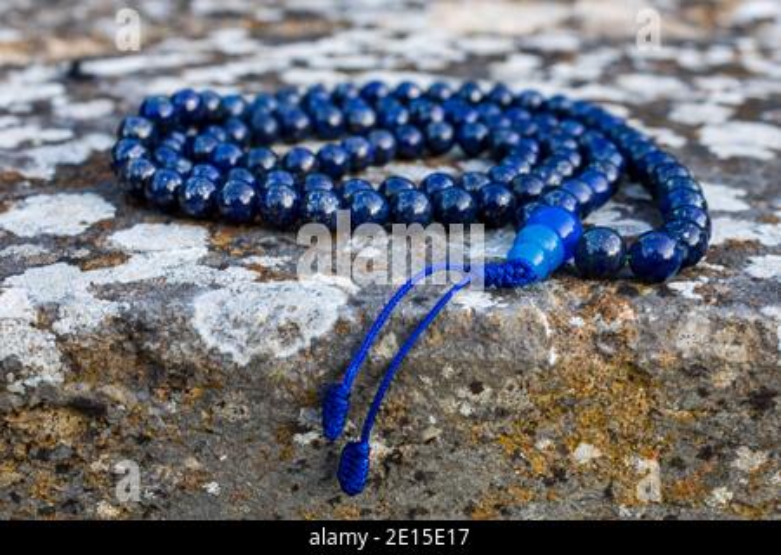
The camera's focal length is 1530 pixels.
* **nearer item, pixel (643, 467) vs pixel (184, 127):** pixel (643, 467)
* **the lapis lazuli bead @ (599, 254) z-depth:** 22.9 cm
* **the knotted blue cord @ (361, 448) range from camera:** 21.5 cm
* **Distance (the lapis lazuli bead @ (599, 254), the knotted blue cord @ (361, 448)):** 4.7 cm
